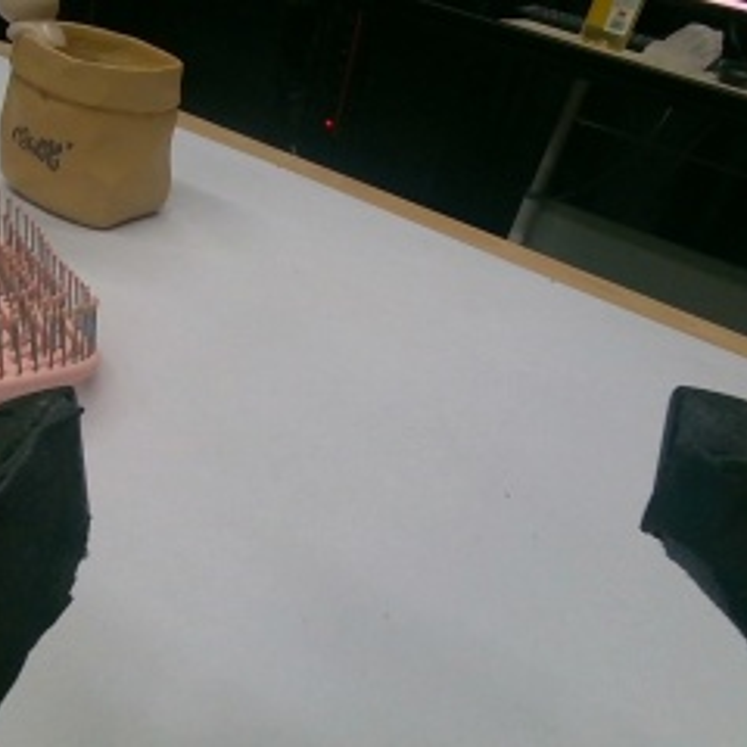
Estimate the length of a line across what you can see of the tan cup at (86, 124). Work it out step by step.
True size ≈ 7.9 cm
Edge pixels: (1, 115), (168, 134)
Apparent size = √((168 - 1)² + (134 - 115)²) = 168 px
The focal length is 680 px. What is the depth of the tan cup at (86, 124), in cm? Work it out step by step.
Distance = focal length · true size / apparent size = 680 · 7.9 / 168 = 32.0 cm
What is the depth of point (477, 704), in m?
0.162
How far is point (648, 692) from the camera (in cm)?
17.6
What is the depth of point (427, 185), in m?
1.773
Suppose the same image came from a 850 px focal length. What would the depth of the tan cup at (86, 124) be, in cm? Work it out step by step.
Distance = focal length · true size / apparent size = 850 · 7.9 / 168 = 40.0 cm
